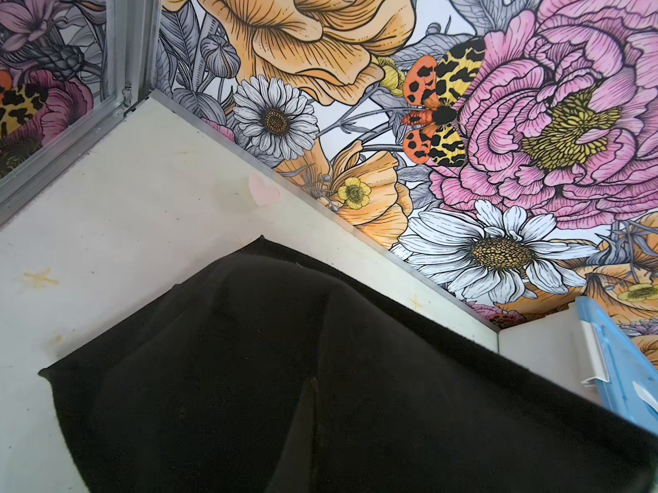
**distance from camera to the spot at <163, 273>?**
Maybe 30.0 centimeters.

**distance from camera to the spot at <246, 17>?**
Maybe 31.3 centimeters.

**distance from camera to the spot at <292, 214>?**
Maybe 43.6 centimeters.

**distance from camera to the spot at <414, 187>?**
Maybe 44.6 centimeters.

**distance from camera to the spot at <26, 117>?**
Maybe 26.9 centimeters.

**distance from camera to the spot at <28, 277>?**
Maybe 23.8 centimeters.

